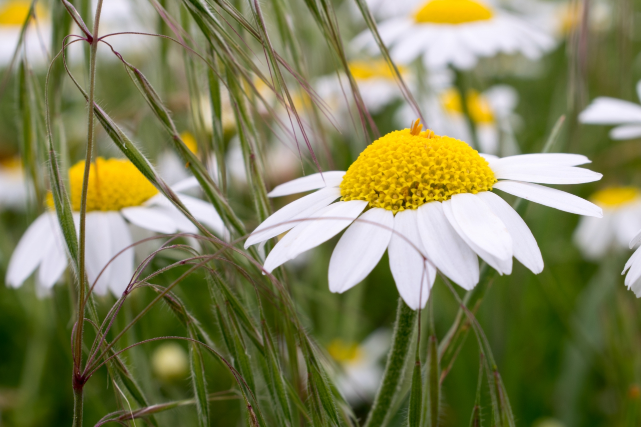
Query: The yellow flower disc near (x=414, y=171) — how long is it?
Result: 1.3 cm
Query: how far the daisy flower near (x=421, y=212) from the yellow flower disc near (x=414, y=171)
Result: 0.5 cm
Query: How long is it, the daisy flower near (x=421, y=212)?
Result: 3.0 cm
Query: How far off is the yellow flower disc near (x=414, y=171) from whoever took this picture?
Result: 7.3 cm
